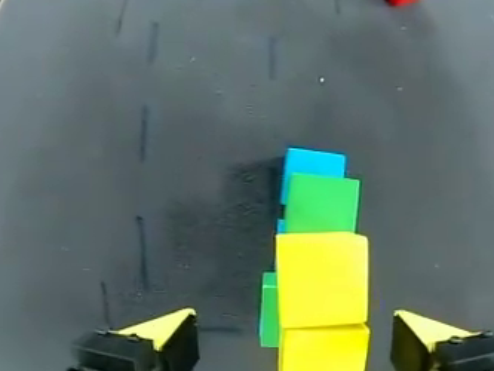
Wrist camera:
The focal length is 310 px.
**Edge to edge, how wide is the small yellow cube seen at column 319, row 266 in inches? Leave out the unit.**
1.2

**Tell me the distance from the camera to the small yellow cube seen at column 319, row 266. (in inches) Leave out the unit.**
4.0

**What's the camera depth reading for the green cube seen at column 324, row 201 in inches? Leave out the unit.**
5.2

